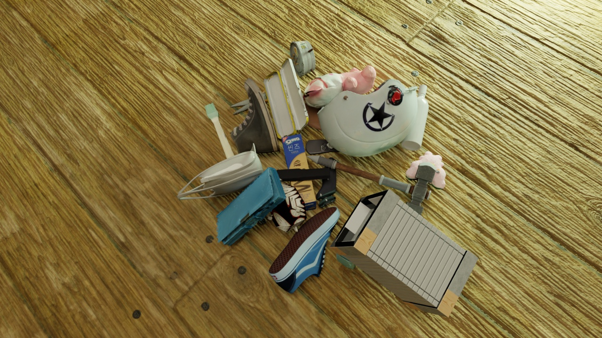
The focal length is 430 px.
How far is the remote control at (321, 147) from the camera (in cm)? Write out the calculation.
Edges: (306, 152), (336, 149)
Real size across the line of sight ≈ 8.2 cm
Apparent size = √((336 − 306)² + (152 − 149)²) = 30 px
Depth = focal length × real size / apparent size = 430 × 8.2 / 30 = 117.5 cm
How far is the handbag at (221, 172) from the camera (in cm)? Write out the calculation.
Edges: (178, 199), (258, 157)
Real size across the line of sight ≈ 22.5 cm
Apparent size = √((258 − 178)² + (199 − 157)²) = 90 px
Depth = focal length × real size / apparent size = 430 × 22.5 / 90 = 107.5 cm
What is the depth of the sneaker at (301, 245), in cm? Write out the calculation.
Edges: (339, 211), (281, 288)
Real size across the line of sight ≈ 23.5 cm
Apparent size = √((339 − 281)² + (288 − 211)²) = 96 px
Depth = focal length × real size / apparent size = 430 × 23.5 / 96 = 105.3 cm
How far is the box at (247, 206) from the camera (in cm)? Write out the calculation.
Edges: (217, 237), (280, 179)
Real size across the line of sight ≈ 20.8 cm
Apparent size = √((280 − 217)² + (237 − 179)²) = 86 px
Depth = focal length × real size / apparent size = 430 × 20.8 / 86 = 104.0 cm
